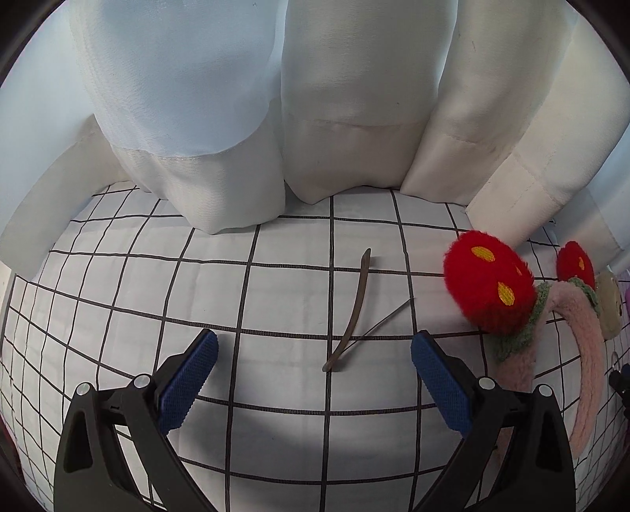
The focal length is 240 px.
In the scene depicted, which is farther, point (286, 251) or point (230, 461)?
point (286, 251)

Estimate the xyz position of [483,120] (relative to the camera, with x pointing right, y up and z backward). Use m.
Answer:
(0.096, 0.081, -0.094)

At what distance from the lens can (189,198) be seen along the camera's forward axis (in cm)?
12.5

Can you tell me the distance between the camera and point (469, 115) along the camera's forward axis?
95mm

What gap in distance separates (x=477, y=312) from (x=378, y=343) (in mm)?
56

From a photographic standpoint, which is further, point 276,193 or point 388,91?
point 276,193

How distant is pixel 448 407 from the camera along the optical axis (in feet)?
0.215

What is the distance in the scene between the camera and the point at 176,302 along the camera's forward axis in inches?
4.82

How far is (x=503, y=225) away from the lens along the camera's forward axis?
0.411 feet

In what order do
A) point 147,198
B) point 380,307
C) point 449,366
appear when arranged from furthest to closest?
point 147,198
point 380,307
point 449,366

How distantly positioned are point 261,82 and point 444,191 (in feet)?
0.471

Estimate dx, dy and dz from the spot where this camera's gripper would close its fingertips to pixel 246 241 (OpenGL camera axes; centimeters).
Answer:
(-4.2, 4.8, -1.5)

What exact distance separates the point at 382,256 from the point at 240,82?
0.398 ft

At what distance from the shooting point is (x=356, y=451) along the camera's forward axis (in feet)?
0.289

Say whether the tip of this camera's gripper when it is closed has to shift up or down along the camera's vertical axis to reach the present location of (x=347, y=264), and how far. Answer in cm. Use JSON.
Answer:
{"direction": "up", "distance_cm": 3.3}

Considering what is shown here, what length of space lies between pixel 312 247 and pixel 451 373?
4.02 inches

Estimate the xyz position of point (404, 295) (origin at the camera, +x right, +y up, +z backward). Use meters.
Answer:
(0.051, -0.018, -0.131)

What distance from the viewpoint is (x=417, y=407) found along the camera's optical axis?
99mm

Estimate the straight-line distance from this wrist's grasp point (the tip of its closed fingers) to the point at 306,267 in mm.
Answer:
33

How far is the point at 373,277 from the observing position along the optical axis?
0.446 feet

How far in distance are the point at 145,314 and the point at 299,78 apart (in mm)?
151

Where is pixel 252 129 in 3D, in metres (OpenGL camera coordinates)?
(-0.029, 0.062, -0.098)

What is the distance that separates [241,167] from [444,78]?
119 millimetres

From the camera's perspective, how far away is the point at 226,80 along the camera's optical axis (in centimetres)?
7.2

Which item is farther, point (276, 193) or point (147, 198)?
point (147, 198)

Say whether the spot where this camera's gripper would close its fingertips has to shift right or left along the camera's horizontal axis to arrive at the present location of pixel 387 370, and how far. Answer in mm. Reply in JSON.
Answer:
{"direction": "right", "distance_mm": 37}

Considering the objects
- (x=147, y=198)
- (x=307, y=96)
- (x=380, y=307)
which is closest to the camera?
(x=307, y=96)
